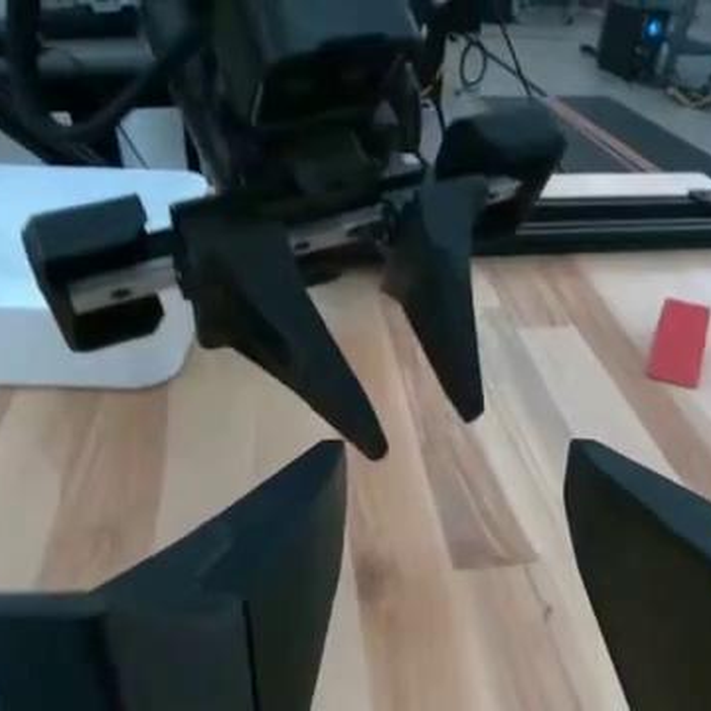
* **fingertip plane to the red block:** 289 mm
* **lateral correction for the red block:** right
